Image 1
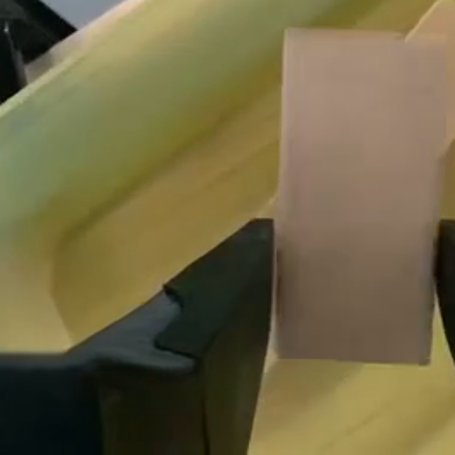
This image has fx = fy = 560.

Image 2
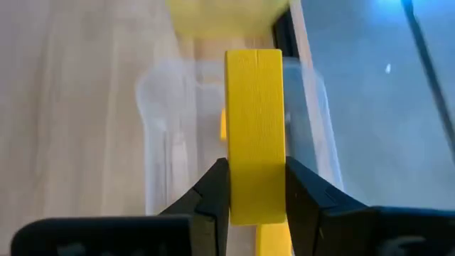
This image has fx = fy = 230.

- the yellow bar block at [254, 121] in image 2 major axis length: 71 mm.
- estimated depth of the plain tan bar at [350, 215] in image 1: 102 mm.
